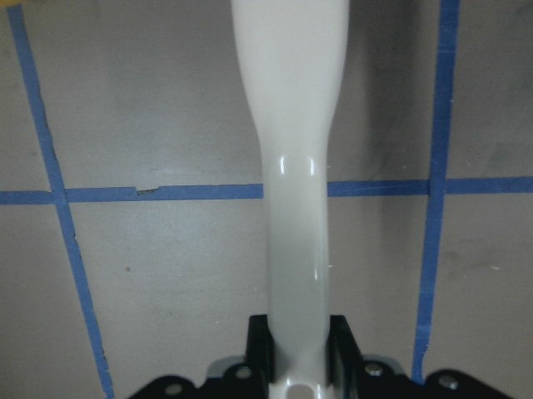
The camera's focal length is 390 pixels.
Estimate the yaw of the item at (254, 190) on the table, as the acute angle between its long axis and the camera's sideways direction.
about 3°
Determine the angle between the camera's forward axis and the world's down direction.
about 21°
